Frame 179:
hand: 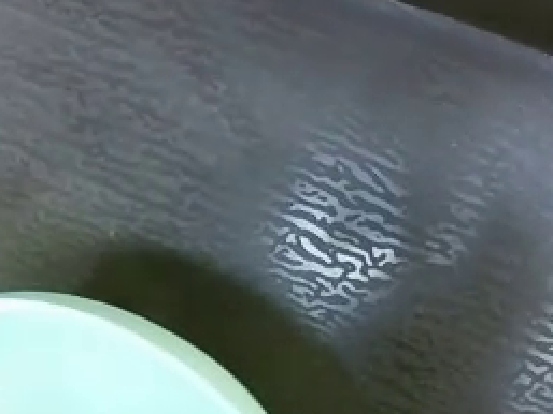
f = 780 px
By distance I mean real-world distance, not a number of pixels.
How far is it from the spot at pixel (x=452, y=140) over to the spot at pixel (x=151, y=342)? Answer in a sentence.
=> The distance from the spot at pixel (x=452, y=140) to the spot at pixel (x=151, y=342) is 3.1 inches.
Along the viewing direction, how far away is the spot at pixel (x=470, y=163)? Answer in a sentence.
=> The spot at pixel (x=470, y=163) sits 6.6 inches from the camera.
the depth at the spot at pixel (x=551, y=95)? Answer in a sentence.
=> The spot at pixel (x=551, y=95) sits 6.4 inches from the camera.
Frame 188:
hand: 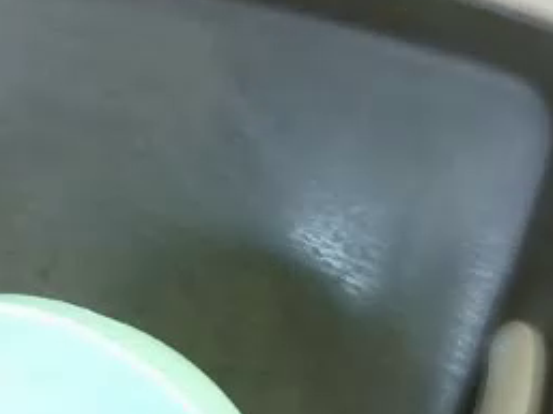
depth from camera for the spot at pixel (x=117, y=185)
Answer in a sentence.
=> The spot at pixel (x=117, y=185) sits 11.8 inches from the camera.
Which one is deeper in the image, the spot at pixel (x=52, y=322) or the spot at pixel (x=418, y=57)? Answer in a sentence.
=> Given the spot at pixel (x=418, y=57) and the spot at pixel (x=52, y=322), the farther one from the lens is the spot at pixel (x=418, y=57).
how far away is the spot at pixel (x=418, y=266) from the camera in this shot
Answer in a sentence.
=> From the lens, the spot at pixel (x=418, y=266) is about 11.0 inches away.
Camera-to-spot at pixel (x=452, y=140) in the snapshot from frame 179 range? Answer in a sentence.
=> From where the picture was taken, the spot at pixel (x=452, y=140) in the snapshot from frame 179 is about 6.6 inches away.
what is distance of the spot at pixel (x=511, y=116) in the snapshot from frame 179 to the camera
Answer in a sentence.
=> The range from the camera to the spot at pixel (x=511, y=116) in the snapshot from frame 179 is 6.5 inches.
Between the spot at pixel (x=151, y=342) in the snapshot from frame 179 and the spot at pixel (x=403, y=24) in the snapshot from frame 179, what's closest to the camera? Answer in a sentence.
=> Of the two, the spot at pixel (x=151, y=342) in the snapshot from frame 179 and the spot at pixel (x=403, y=24) in the snapshot from frame 179, the one nearest the camera is the spot at pixel (x=151, y=342) in the snapshot from frame 179.
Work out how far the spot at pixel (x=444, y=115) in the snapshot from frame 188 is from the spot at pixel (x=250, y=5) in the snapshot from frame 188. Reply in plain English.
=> Straight-line distance, the spot at pixel (x=444, y=115) in the snapshot from frame 188 to the spot at pixel (x=250, y=5) in the snapshot from frame 188: 3.2 inches.
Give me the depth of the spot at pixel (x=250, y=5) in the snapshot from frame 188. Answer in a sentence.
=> The spot at pixel (x=250, y=5) in the snapshot from frame 188 is at a depth of 11.4 inches.
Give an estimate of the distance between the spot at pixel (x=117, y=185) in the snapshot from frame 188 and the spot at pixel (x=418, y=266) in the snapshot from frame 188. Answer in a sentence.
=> distance from the spot at pixel (x=117, y=185) in the snapshot from frame 188 to the spot at pixel (x=418, y=266) in the snapshot from frame 188 is roughly 4.7 inches
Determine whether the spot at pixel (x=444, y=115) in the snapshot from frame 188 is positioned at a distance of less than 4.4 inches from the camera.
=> No
